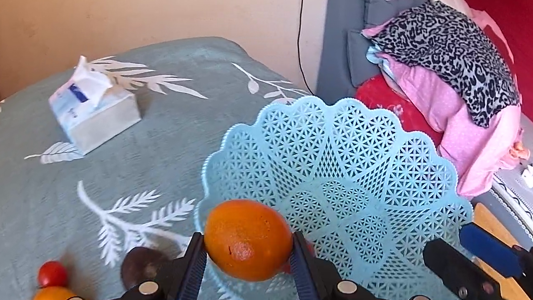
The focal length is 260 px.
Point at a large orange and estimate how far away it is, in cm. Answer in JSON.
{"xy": [246, 237], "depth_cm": 10.3}
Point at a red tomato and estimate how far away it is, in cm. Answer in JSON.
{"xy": [52, 273], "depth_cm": 14.9}
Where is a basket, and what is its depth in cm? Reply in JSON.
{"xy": [367, 188], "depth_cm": 23.0}
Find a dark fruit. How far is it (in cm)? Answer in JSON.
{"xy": [142, 262], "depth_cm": 16.1}
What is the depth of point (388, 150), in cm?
22.5
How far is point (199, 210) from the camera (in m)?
0.16
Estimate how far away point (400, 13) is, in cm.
107.3
